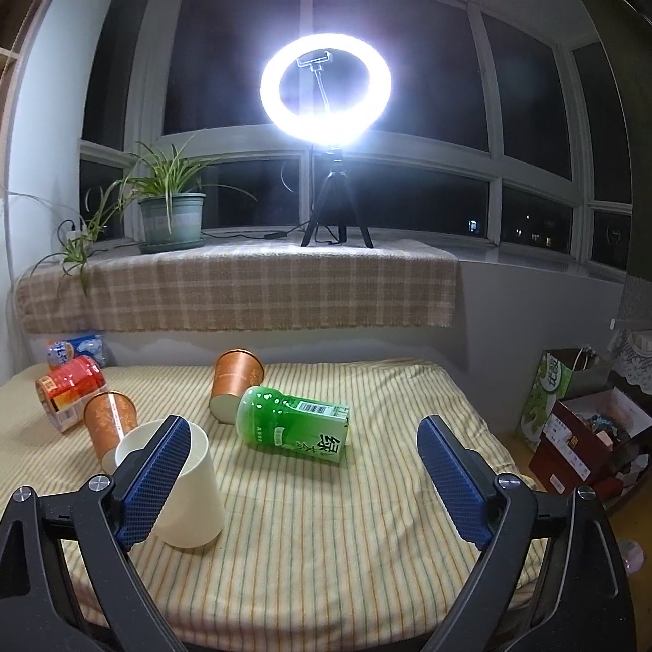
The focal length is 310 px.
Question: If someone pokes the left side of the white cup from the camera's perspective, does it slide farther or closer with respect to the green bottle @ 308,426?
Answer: closer

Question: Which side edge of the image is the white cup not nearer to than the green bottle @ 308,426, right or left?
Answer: right

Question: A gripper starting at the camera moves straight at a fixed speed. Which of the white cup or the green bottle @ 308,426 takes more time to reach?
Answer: the green bottle

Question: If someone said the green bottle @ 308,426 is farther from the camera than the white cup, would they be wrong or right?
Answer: right

